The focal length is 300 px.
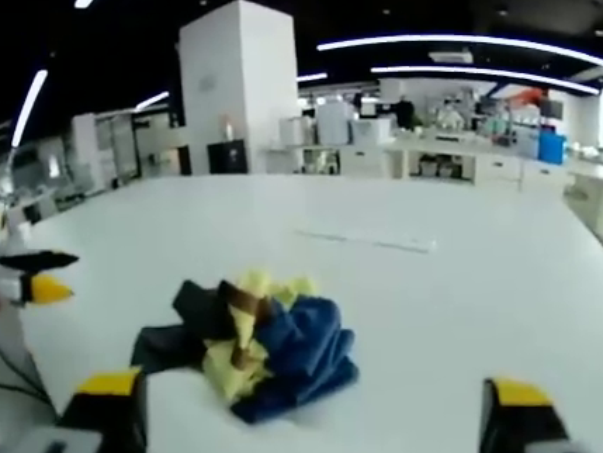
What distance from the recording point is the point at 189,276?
511mm

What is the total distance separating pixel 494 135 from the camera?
15.006 feet

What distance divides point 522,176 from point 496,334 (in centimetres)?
221.2

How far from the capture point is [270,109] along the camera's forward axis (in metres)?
3.12

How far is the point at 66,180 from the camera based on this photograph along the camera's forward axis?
438.0cm

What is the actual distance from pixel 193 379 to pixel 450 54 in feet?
22.45

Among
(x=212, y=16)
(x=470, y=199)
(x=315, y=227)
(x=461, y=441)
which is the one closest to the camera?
(x=461, y=441)

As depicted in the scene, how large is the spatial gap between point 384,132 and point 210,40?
2.18 m

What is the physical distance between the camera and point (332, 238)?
622mm

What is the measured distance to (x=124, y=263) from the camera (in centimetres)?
58.8

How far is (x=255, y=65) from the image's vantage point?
110.92 inches

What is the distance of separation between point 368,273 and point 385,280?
3.5cm

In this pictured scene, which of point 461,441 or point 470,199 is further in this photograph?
point 470,199

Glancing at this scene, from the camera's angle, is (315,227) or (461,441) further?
(315,227)

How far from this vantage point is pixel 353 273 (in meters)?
0.47

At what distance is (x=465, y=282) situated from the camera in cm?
40.7

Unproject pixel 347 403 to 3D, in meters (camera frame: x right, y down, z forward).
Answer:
(0.043, 0.166, 0.240)

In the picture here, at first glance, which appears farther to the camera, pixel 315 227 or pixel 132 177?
pixel 132 177

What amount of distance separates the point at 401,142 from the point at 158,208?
2378 mm

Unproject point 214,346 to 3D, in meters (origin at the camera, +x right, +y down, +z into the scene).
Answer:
(-0.089, 0.121, 0.272)

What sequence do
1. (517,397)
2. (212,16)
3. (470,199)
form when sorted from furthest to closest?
(212,16) > (470,199) > (517,397)

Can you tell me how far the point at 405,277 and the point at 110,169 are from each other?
650.5 cm

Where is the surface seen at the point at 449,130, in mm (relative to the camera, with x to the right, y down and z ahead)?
(2886, -1938, 5100)
